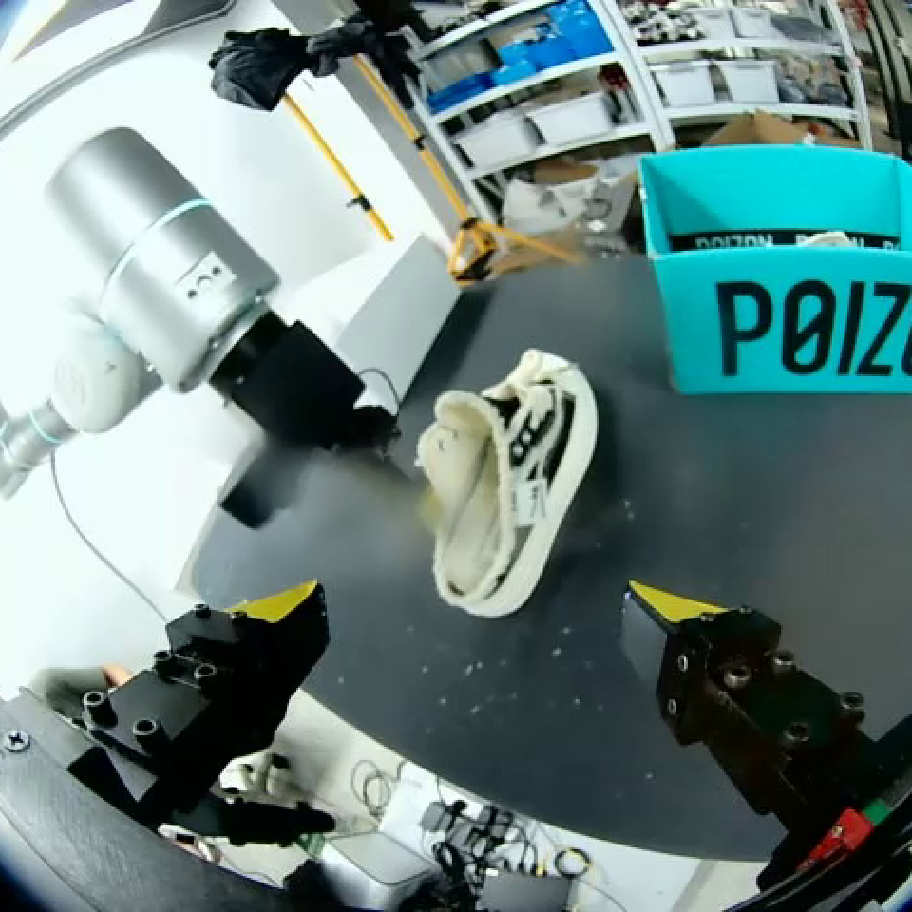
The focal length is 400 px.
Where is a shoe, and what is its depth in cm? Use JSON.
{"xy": [506, 455], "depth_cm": 29.0}
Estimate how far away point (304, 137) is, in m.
1.49
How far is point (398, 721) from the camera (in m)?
0.29
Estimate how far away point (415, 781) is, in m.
0.77
